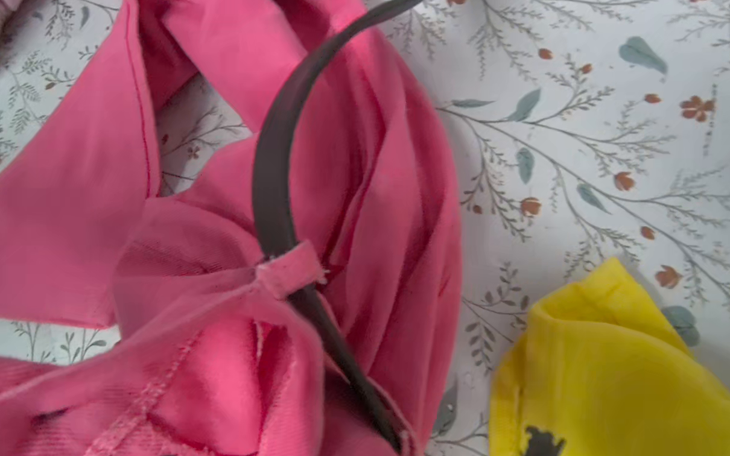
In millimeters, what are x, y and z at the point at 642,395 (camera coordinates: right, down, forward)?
(125, 71, 183)

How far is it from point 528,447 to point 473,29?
25.9cm

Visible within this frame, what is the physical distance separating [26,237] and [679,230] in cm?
44.9

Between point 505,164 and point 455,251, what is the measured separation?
0.072 m

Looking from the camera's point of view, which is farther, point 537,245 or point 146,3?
point 146,3

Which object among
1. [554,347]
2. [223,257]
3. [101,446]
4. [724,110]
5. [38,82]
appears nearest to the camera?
[101,446]

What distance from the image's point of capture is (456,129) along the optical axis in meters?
0.282

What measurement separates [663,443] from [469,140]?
18.4cm

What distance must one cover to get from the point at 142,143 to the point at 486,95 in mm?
254

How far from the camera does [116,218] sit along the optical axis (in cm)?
30.3

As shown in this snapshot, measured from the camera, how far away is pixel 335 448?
5.13 inches

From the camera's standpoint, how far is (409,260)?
222 millimetres

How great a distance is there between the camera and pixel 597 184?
0.822 feet

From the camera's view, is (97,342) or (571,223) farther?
(97,342)

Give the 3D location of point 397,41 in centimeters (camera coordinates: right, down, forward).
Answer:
(2.4, -13.0, 31.6)

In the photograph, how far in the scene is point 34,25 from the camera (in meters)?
0.418

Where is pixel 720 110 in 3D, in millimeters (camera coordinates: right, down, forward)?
(209, -64, 251)

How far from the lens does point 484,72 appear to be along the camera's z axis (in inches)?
11.51

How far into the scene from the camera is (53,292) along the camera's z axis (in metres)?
0.295

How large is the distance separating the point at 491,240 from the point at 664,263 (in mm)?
91

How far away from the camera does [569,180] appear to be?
255 mm

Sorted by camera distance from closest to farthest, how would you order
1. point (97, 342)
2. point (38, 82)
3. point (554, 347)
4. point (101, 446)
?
point (101, 446)
point (554, 347)
point (97, 342)
point (38, 82)

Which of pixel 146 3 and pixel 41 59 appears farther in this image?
pixel 41 59
